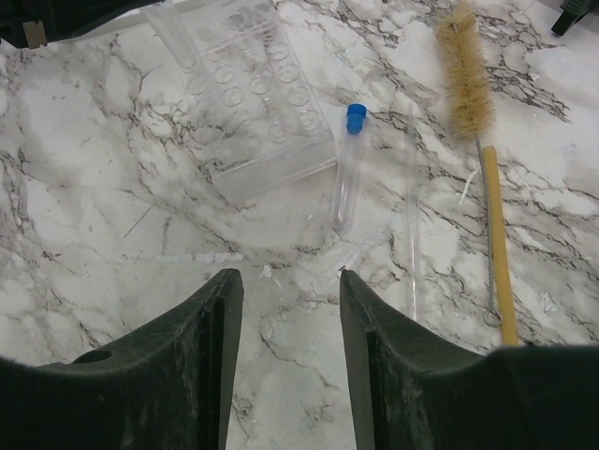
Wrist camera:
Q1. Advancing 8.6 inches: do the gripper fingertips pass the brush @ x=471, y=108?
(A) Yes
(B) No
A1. (A)

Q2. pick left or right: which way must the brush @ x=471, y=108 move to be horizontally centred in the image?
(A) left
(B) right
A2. (A)

